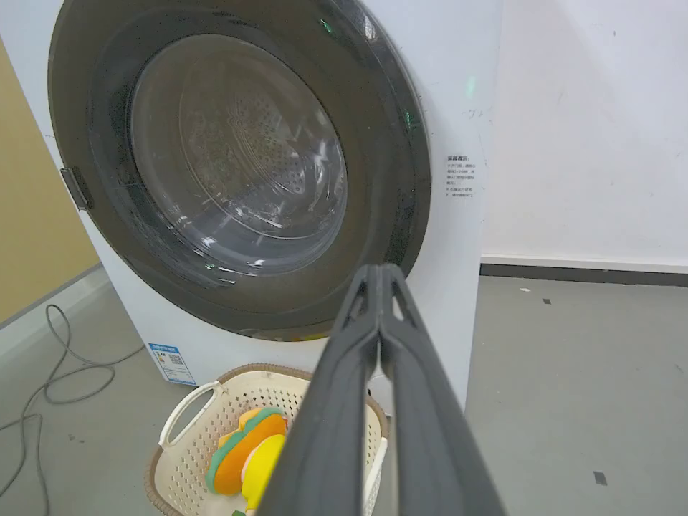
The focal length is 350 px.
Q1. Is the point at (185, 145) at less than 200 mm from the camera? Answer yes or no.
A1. No

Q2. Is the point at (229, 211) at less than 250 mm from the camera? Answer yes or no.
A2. No

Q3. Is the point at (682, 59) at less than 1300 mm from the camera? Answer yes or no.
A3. Yes

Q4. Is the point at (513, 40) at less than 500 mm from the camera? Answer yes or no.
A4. No

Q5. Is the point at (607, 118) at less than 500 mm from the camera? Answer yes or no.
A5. No

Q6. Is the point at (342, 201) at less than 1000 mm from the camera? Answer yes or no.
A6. Yes

